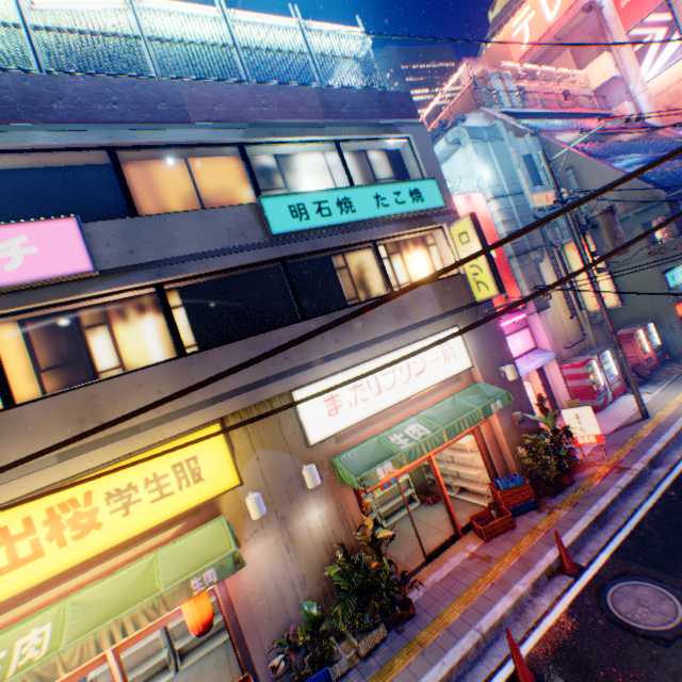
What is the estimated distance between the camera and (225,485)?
679 cm

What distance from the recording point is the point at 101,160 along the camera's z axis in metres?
7.29

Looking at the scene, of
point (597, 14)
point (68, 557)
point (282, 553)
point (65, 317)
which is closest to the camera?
point (68, 557)

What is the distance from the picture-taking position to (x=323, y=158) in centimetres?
984

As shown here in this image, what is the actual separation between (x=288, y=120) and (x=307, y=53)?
8.53ft

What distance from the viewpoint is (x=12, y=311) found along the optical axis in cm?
589

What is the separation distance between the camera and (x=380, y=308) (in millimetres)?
8977

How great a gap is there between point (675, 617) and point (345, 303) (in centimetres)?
859

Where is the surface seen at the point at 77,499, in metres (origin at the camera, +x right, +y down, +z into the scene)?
(-4.49, 2.69, 5.80)

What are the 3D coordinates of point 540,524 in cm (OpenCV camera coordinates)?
(499, 459, 851)

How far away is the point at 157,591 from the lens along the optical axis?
539 cm

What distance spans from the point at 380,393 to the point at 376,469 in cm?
197

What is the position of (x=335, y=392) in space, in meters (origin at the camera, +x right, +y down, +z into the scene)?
(-0.14, 1.23, 8.12)

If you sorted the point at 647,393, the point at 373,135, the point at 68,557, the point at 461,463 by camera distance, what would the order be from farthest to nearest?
the point at 647,393
the point at 461,463
the point at 373,135
the point at 68,557

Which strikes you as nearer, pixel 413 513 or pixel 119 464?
pixel 119 464

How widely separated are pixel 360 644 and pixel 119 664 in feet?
14.0

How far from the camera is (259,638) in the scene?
6691mm

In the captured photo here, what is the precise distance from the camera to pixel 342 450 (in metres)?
8.12

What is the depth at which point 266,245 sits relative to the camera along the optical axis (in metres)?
7.96

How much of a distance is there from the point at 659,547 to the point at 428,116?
7372cm

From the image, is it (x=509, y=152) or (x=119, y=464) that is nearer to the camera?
(x=119, y=464)

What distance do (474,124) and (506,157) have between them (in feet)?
28.1

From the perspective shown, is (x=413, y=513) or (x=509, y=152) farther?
(x=509, y=152)
